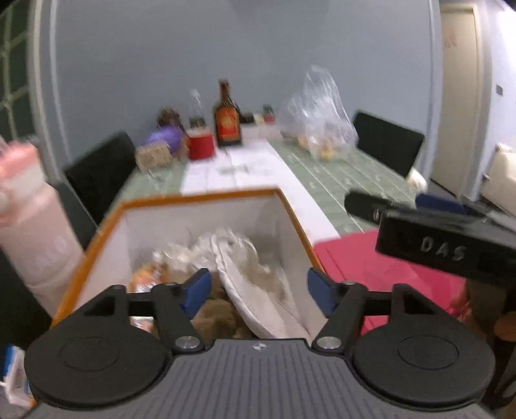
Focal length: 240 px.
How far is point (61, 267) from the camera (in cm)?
16.2
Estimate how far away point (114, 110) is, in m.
0.824
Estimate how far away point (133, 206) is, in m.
0.287
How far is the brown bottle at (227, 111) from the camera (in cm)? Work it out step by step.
Physical size ~ 8.9 cm
Opposite edges: (213, 113), (239, 111)
Apparent size = sqrt((239 - 213)**2 + (113 - 111)**2) = 26 px
Depth = focal length * physical size / apparent size = 240 * 8.9 / 26 = 82.2 cm
